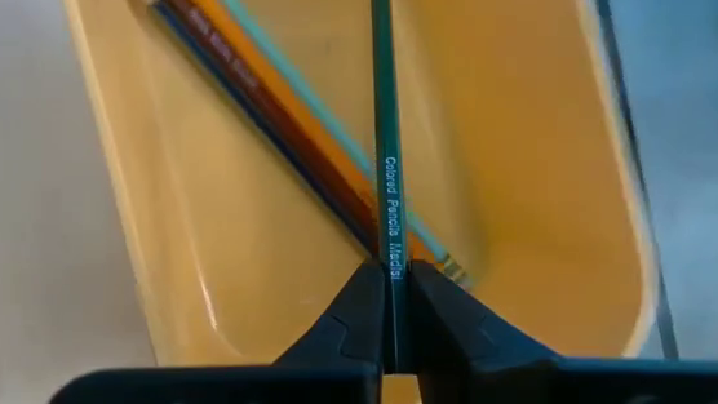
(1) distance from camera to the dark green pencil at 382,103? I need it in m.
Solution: Roughly 0.112 m.
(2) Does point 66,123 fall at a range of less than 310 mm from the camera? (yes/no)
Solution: Yes
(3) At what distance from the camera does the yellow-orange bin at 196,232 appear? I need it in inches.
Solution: It's about 6.4 in away.
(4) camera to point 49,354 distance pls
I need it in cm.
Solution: Somewhere near 14.2 cm.
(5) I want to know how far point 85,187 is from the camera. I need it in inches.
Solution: I'd estimate 5.9 in.
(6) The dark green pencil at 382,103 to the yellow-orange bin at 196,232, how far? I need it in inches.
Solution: It comes to 3.7 in.
